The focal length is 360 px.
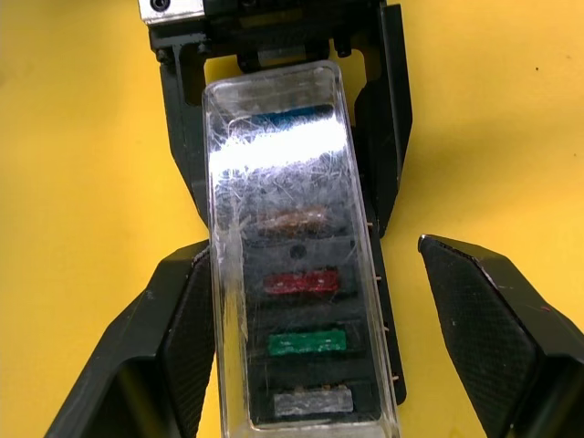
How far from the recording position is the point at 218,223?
93 millimetres

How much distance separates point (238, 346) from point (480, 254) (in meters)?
0.060

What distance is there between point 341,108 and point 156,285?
6.8 centimetres

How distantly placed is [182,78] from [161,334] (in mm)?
89

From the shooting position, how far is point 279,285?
87mm

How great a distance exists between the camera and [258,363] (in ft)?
0.279

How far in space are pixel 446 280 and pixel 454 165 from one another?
55mm

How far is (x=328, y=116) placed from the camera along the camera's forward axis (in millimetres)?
101

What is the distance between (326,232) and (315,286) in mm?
14

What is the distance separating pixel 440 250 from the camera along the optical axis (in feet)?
0.305

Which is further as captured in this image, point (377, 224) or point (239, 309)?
point (377, 224)

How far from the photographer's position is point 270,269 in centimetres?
8.8

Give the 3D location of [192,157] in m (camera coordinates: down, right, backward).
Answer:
(-0.020, -0.033, -0.118)

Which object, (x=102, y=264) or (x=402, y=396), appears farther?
(x=102, y=264)

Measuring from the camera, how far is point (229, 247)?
9.1 centimetres

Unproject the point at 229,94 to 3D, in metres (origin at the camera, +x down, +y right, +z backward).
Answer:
(-0.036, -0.019, -0.105)

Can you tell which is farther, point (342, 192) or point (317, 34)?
point (317, 34)

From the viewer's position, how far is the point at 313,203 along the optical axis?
9.2cm

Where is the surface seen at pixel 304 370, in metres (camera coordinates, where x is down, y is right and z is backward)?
(0.036, 0.003, -0.083)

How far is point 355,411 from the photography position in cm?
8.2

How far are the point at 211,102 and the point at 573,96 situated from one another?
0.134 m
